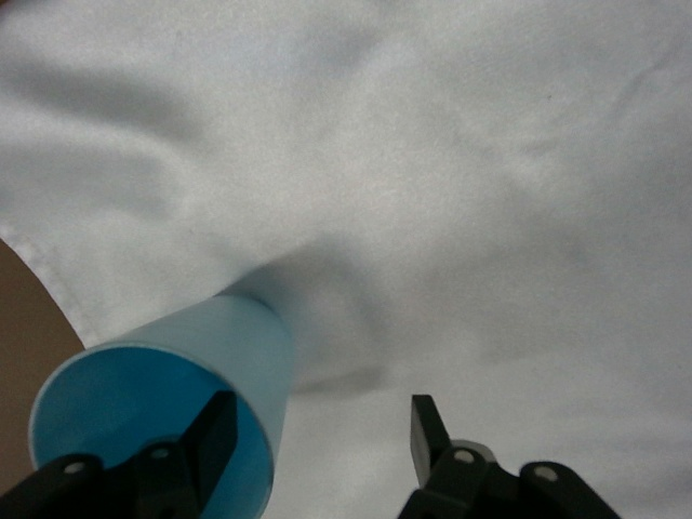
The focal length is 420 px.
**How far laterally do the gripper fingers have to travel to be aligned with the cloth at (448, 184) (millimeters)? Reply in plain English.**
Seen from the wrist camera, the cloth at (448, 184) is offset from the fingertips by 51 mm to the right.

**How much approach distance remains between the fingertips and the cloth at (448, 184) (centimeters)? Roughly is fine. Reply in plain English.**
To be level with the cloth at (448, 184), the gripper must still advance 2 cm.

